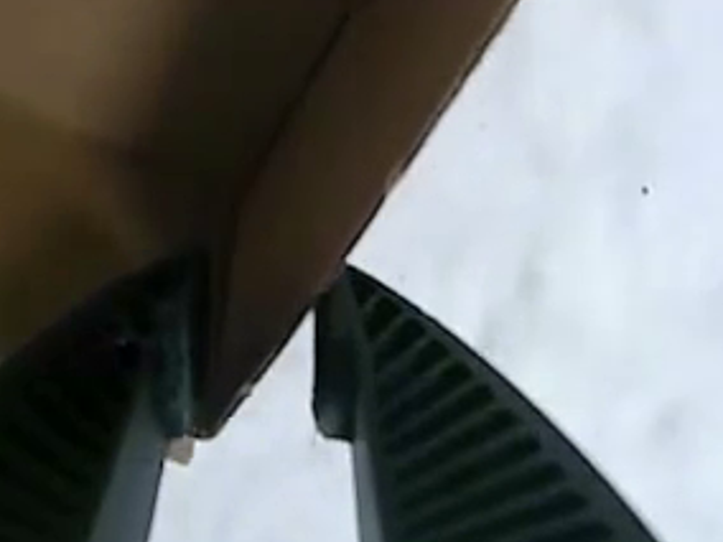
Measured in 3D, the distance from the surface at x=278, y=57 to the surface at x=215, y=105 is 0.5 inches.
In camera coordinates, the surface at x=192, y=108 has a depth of 6.4 inches.
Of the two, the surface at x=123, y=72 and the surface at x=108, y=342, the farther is the surface at x=123, y=72.
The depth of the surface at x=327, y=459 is 7.4 inches.
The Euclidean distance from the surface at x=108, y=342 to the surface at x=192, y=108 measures 2.0 inches.
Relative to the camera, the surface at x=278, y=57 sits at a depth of 6.2 inches.
